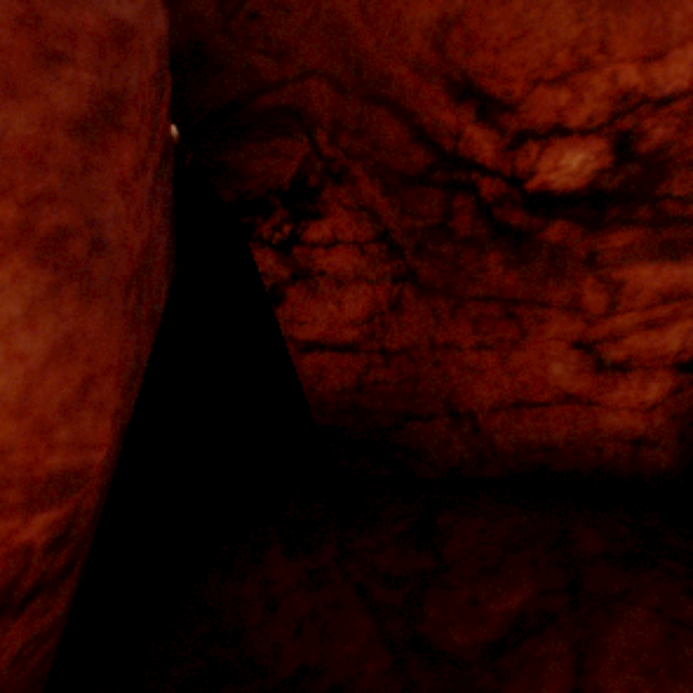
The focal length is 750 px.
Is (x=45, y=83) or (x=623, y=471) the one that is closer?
(x=45, y=83)

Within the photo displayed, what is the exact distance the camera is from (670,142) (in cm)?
574

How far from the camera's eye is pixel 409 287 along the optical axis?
7.06 meters

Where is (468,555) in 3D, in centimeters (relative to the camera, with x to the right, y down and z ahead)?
(102, 170, 678)

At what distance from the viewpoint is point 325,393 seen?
301 inches

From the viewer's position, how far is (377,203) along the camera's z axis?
6.69 metres

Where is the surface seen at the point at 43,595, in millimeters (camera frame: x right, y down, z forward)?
(-1622, 1288, 4221)

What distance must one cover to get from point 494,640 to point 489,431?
84.5 inches

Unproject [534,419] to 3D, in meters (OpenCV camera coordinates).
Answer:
(1.80, 0.64, 7.51)

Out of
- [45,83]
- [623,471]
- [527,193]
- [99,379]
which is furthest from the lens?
[623,471]

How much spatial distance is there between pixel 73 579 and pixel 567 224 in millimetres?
4403

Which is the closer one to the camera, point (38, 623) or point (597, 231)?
point (38, 623)

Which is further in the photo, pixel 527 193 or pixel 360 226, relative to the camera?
pixel 360 226

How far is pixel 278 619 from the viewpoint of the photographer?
6617 millimetres

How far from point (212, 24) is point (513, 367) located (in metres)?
4.21

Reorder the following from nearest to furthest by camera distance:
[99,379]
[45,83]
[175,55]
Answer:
1. [45,83]
2. [99,379]
3. [175,55]

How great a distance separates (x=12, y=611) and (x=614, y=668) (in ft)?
12.4

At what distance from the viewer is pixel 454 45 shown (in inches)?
219

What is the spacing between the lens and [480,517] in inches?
278

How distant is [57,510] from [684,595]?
459 cm

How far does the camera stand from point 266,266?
282 inches

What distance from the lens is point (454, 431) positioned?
7765 mm

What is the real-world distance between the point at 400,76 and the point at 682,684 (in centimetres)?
472
